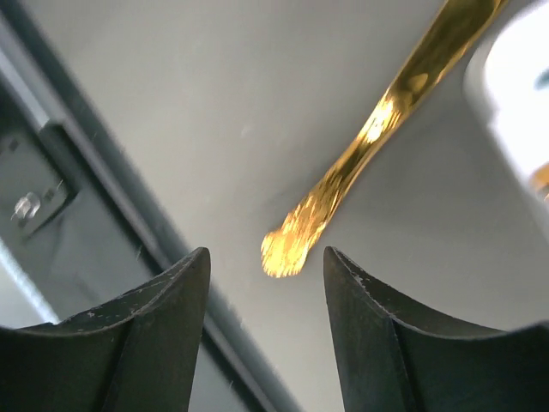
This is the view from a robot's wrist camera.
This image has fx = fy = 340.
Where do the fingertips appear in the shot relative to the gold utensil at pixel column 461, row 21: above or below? In the shot, the fingertips are below the gold utensil at pixel column 461, row 21.
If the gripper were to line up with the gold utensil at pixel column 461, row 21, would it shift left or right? Looks like right.
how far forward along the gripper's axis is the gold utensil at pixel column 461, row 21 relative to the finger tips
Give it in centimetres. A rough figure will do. The gold utensil at pixel column 461, row 21 is 6 cm ahead.
